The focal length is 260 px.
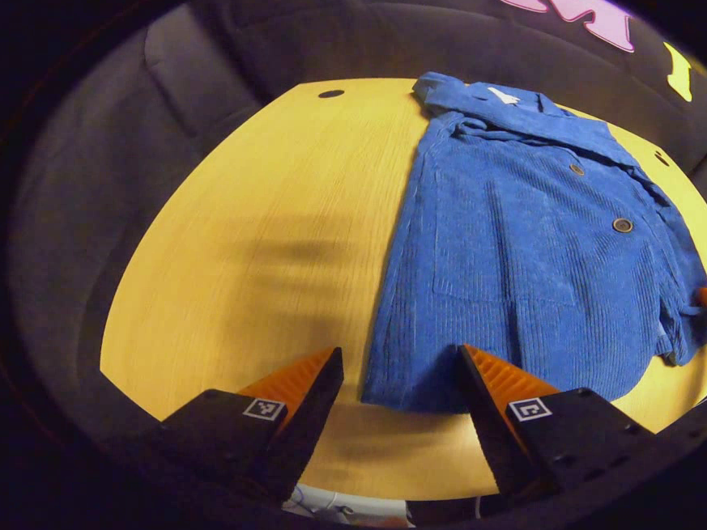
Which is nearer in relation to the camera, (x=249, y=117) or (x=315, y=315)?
(x=315, y=315)

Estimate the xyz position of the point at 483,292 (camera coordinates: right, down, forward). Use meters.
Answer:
(0.084, 0.021, 0.152)

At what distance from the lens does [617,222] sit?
146 mm

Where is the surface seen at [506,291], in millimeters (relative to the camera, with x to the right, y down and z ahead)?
(99, 20, 147)

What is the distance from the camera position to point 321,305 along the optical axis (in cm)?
17.4

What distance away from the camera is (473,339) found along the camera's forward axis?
137 mm

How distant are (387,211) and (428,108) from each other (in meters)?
0.242

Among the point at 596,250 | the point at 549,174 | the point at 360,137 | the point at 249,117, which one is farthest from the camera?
the point at 249,117

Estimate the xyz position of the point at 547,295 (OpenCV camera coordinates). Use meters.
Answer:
(0.127, 0.024, 0.136)

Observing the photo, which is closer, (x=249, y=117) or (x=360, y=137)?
(x=360, y=137)

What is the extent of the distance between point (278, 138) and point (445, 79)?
0.278m

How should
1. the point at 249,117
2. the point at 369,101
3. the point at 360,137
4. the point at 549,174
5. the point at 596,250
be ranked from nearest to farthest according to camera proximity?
the point at 596,250 < the point at 549,174 < the point at 360,137 < the point at 369,101 < the point at 249,117

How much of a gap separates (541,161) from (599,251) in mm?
143

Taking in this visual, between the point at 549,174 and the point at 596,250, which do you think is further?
the point at 549,174

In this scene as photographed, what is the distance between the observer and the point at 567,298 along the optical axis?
132 millimetres

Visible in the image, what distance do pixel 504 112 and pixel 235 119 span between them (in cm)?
66.4

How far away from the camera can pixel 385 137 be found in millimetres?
274

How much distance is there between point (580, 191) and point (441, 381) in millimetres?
249

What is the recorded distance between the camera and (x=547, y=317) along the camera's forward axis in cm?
12.8

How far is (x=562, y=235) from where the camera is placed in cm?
16.2

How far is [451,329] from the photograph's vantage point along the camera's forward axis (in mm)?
143

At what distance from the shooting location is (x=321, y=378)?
106 millimetres

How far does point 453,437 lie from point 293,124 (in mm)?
453
